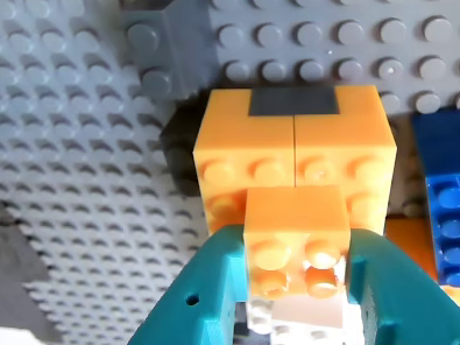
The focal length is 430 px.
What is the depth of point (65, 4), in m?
0.087
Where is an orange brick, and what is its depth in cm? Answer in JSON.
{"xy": [297, 229], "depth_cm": 6.9}
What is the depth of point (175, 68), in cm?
7.0
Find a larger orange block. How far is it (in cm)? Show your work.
Pixel: (242, 150)
Opposite edges: (195, 161), (294, 161)
Size in the image = 294 - 195 = 99 px
Physical size ≈ 1.7 cm
Distance from the camera = focal length × physical size / size in the image = 430 × 1.7 / 99 = 7.4 cm
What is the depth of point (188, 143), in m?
0.079
